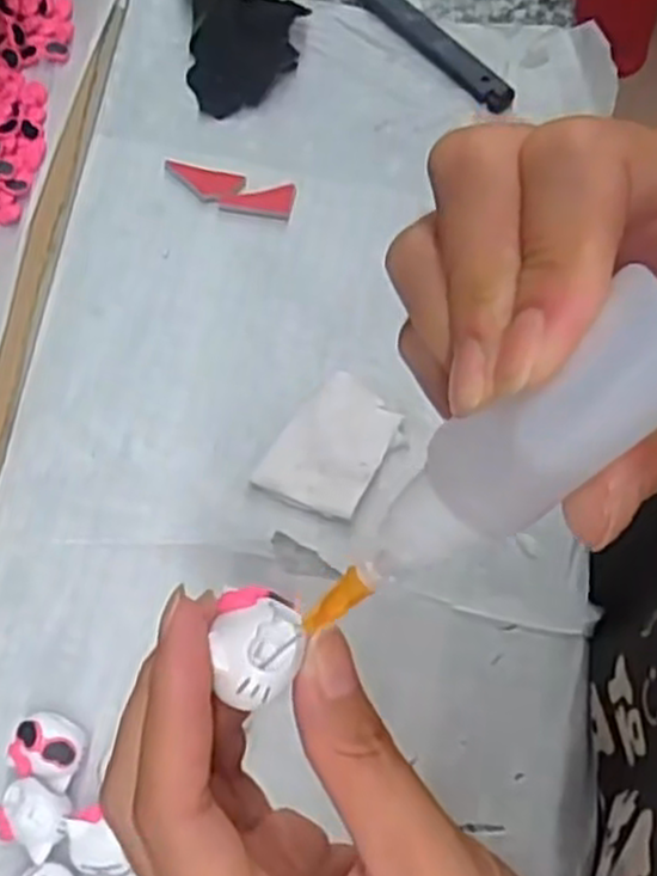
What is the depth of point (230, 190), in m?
0.42
